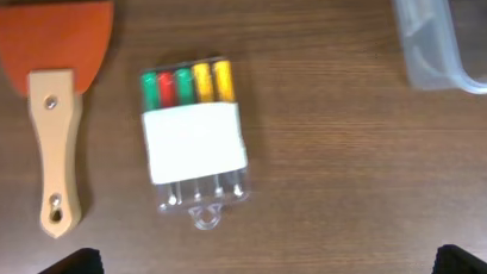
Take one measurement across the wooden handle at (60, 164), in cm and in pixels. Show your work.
True span: about 12.3 cm
Endpoints: (52, 71), (67, 230)
Span in the image = sqrt((67 - 52)^2 + (230 - 71)^2) = 160 px
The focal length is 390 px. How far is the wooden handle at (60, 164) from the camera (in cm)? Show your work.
Distance = focal length * true span / span in the image = 390 * 12.3 / 160 = 30.0 cm
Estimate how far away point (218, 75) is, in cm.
29.8
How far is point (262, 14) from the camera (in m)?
0.311
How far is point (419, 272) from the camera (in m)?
0.308
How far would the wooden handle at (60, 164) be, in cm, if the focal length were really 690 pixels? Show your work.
Distance = focal length * true span / span in the image = 690 * 12.3 / 160 = 53.0 cm
